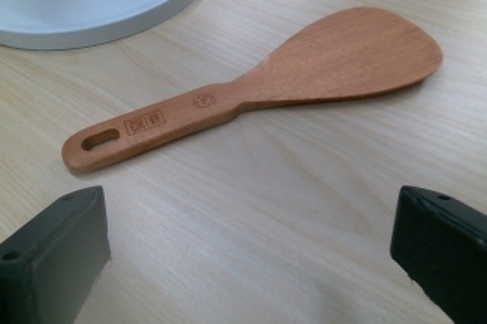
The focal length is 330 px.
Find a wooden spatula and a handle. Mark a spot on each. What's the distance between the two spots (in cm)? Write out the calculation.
Wooden spatula: pixel (360, 54), depth ~ 19.0 cm
Handle: pixel (118, 138), depth ~ 17.0 cm
Gap in the image plane ~ 14.6 cm
Depth gap = 19.0 - 17.0 = 2.0 cm
Total distance = sqrt(gap in the image plane**2 + depth gap**2) = sqrt(14.6**2 + 2.0**2) = 14.7 cm
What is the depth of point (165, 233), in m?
0.142
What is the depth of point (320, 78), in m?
0.181
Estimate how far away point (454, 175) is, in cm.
15.1
